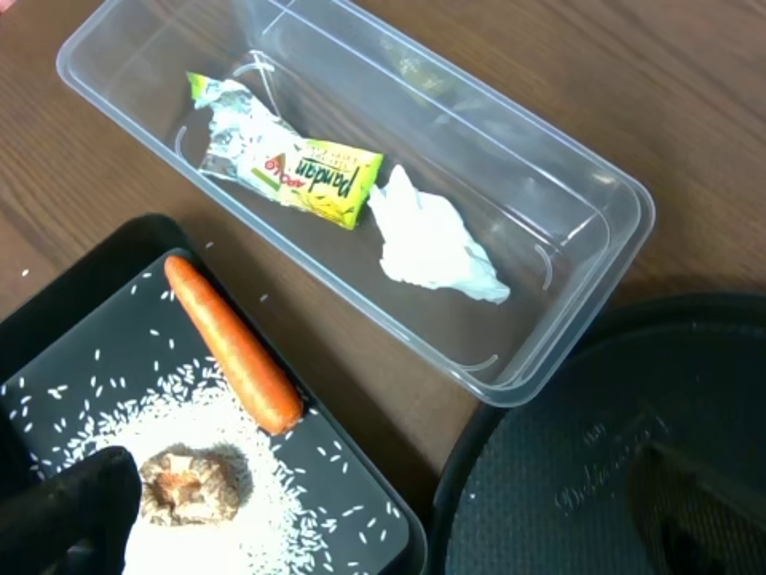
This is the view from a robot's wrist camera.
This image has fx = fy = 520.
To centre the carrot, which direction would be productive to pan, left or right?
left

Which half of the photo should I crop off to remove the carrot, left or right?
left

